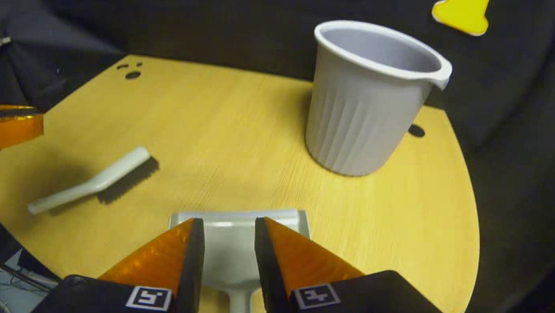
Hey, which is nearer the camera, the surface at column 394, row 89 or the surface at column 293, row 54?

The surface at column 394, row 89

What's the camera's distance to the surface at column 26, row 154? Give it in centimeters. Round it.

41cm

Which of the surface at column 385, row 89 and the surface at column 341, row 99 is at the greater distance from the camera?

The surface at column 341, row 99

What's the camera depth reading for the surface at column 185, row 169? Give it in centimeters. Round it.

46cm

